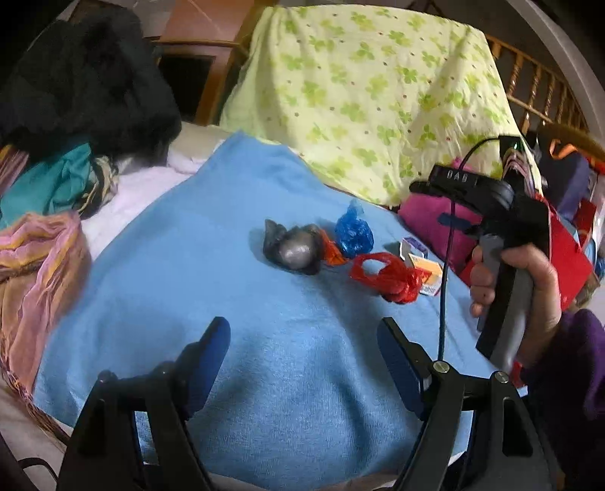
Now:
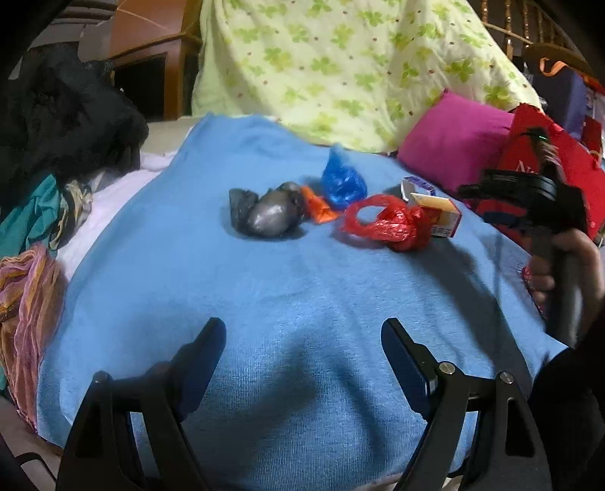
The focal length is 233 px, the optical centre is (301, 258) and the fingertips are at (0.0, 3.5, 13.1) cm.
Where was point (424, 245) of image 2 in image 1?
[413, 300]
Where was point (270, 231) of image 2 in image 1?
[295, 264]
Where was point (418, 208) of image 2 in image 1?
[413, 269]
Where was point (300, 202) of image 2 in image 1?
[320, 244]
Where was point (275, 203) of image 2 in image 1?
[305, 243]
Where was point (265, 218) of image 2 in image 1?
[295, 254]
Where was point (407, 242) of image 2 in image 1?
[400, 295]
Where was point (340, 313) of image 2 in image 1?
[344, 341]
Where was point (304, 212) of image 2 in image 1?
[320, 253]
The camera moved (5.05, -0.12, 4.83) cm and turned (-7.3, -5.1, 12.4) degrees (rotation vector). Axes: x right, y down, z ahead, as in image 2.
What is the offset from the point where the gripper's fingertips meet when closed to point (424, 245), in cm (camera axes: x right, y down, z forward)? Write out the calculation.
In image 1: (413, 300)
Lens distortion: too large to triangulate
Depth ≈ 27.1 cm
Right of the camera ≈ 15.9 cm
Down from the camera ≈ -1.7 cm
Offset = (right, down, depth) − fingertips = (15.9, -1.7, 27.1) − (0.0, 3.5, 13.1) = (15.9, -5.2, 14.0) cm
Is that point where the fingertips would close? no
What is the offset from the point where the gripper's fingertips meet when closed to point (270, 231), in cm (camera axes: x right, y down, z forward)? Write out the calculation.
In image 1: (295, 264)
Lens distortion: small
With the camera's turn undone = (295, 264) rotated by (7.3, 5.1, -12.4) degrees = (314, 233)
Shift in x = 314 − 270 = 44 px
Pixels from centre = 314 − 301 = 13 px
Depth = (focal length × move right − pixels from centre × move ahead) ÷ shift = (233 × 5.05 − 13 × 4.83) ÷ 44 = (1176.65 − 62.79) ÷ 44 = 1113.86 ÷ 44 = 25.3 cm
Right of the camera = (x − centre x) × depth ÷ focal length = (270 − 301) × 25.3 ÷ 233 = -3.4 cm
Down from the camera = (y − centre y) × depth ÷ focal length = (231 − 258) × 25.3 ÷ 233 = -2.9 cm
Offset = (right, down, depth) − fingertips = (-3.4, -2.9, 25.3) − (0.0, 3.5, 13.1) = (-3.4, -6.4, 12.2) cm
Is that point where the fingertips would close? no
